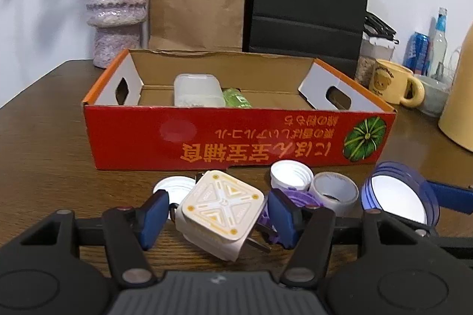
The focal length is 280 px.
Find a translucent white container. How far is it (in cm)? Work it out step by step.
Pixel: (197, 90)
Opposite edges: (173, 90), (221, 90)
Apparent size = 221 − 173 = 48 px
Physical size ≈ 6.4 cm
Depth = focal length × physical size ÷ apparent size = 280 × 6.4 ÷ 48 = 37.3 cm
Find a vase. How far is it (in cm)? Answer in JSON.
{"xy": [115, 9], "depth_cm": 48.7}
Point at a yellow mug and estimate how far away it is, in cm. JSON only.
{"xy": [392, 81], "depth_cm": 50.9}
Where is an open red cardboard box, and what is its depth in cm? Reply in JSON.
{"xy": [240, 139], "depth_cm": 25.8}
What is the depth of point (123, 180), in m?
0.249
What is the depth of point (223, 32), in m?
0.568
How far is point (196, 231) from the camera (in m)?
0.138
